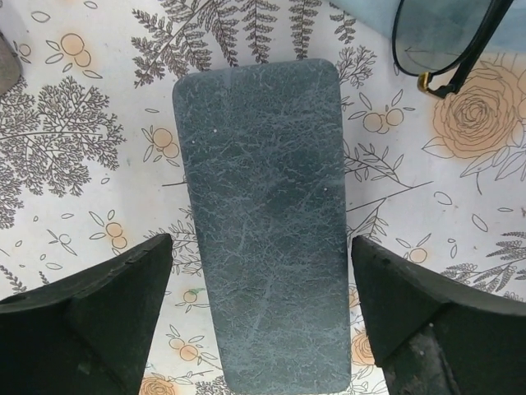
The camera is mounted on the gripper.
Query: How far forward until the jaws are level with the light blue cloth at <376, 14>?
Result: 72 mm from the fingertips.
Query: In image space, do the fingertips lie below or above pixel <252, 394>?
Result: In the image, the fingertips are above pixel <252, 394>.
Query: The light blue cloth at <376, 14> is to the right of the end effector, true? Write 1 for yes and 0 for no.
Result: 1
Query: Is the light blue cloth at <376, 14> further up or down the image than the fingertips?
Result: In the image, the light blue cloth at <376, 14> appears further up.
